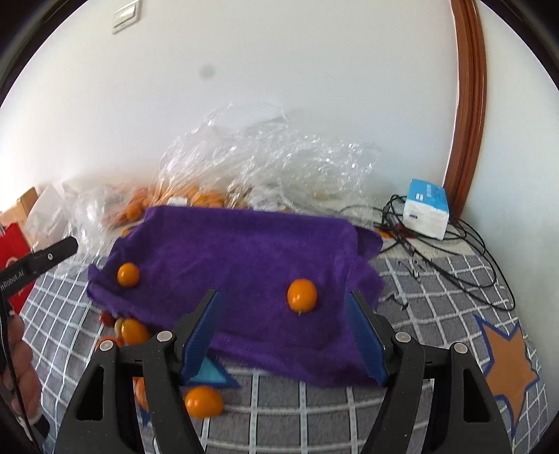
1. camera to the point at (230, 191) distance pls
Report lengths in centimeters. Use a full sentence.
Seen from the camera, the point at (230, 191) lies at a depth of 39.0 centimeters.
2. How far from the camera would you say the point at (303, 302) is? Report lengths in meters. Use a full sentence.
From where the picture was taken, the point at (303, 302) is about 0.211 meters away.
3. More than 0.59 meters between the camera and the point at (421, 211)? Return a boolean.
False
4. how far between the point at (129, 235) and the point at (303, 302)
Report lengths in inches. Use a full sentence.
The distance of the point at (129, 235) from the point at (303, 302) is about 11.1 inches.
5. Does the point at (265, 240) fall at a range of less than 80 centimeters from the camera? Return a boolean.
True
